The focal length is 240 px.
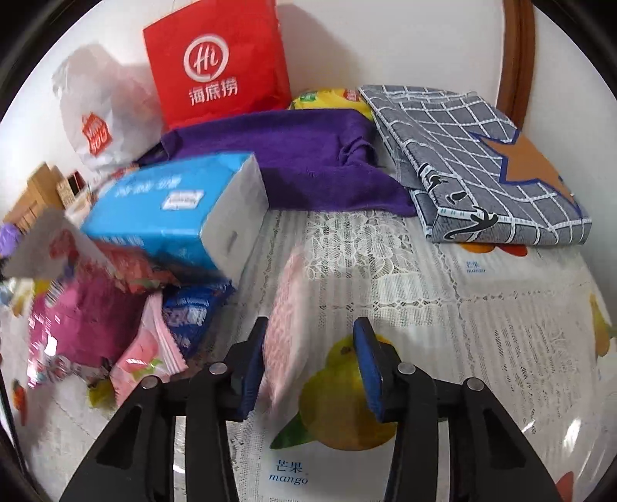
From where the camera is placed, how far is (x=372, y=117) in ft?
1.006

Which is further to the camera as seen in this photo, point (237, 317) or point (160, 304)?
point (237, 317)

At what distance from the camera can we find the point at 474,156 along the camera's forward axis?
0.213 metres

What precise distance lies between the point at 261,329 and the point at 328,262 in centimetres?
7.3

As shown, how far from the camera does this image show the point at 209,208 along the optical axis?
0.112 m

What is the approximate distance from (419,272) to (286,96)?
1.160 ft

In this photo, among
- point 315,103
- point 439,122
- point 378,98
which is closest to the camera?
point 378,98

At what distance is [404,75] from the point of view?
0.329 meters

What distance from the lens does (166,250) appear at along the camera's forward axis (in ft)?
0.382

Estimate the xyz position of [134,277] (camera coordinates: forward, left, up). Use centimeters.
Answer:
(10.2, 9.6, -0.8)

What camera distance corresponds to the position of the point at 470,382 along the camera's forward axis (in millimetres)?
62

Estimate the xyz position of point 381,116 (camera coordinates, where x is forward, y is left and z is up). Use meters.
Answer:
(0.216, -0.075, 0.159)

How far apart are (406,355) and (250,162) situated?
0.503 ft

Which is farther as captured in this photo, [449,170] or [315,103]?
[315,103]

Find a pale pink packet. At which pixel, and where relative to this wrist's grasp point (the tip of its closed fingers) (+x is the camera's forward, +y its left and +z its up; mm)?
[289, 328], offset (-29, 11, 8)

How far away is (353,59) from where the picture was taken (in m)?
0.318

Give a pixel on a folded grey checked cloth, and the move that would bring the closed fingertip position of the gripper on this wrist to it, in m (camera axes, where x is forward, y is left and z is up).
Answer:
(482, 162), offset (0.076, -0.195, 0.152)

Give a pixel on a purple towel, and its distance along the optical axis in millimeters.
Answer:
(289, 155), 258 millimeters

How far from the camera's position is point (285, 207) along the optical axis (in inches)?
7.64

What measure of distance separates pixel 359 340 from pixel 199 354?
0.295ft
